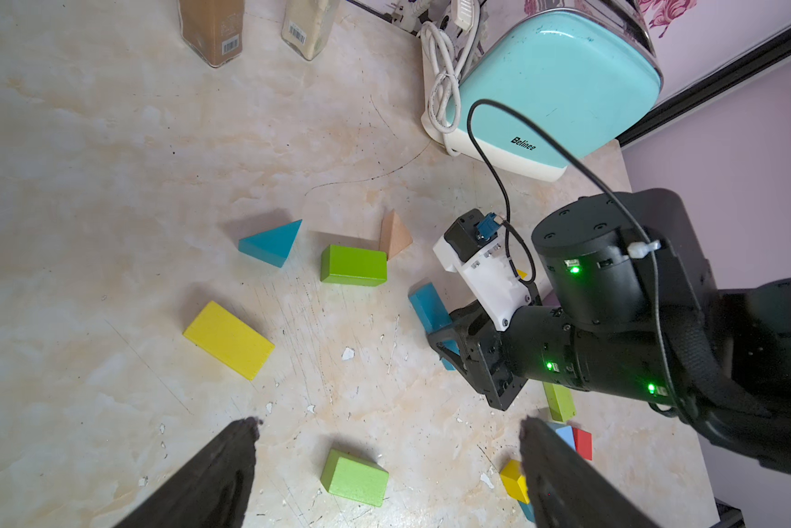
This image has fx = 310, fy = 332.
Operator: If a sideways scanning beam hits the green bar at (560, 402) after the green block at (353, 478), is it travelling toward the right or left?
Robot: right
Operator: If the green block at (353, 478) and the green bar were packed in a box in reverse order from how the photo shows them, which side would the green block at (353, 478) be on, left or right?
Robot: right
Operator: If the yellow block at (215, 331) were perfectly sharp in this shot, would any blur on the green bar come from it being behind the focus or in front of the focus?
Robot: behind the focus
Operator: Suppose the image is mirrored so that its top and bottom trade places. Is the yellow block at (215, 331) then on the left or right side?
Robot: left
